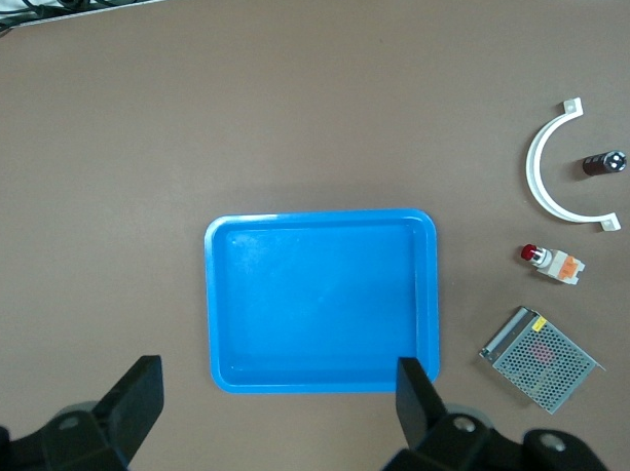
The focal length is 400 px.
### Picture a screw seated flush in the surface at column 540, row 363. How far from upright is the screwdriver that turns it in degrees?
1

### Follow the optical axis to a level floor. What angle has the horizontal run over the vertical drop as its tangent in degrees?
3

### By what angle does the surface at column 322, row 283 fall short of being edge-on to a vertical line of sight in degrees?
90

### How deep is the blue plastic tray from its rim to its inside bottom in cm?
3.0

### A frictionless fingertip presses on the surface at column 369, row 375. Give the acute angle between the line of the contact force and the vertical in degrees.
61

